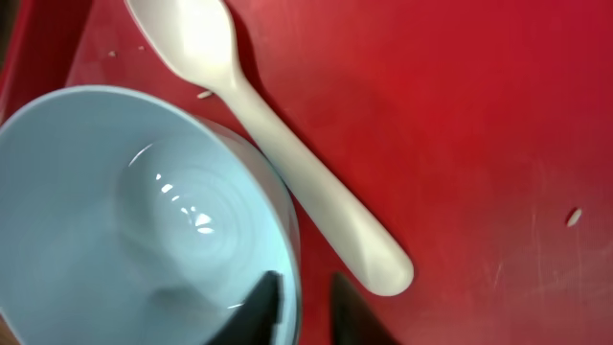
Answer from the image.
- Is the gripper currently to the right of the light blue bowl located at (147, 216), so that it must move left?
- yes
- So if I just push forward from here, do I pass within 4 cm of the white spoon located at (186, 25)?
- no
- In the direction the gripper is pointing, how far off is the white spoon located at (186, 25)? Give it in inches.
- 2 in along the approach axis.
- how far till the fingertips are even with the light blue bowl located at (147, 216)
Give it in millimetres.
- About 47 mm, forward only.
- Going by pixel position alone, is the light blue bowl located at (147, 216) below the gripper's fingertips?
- No.
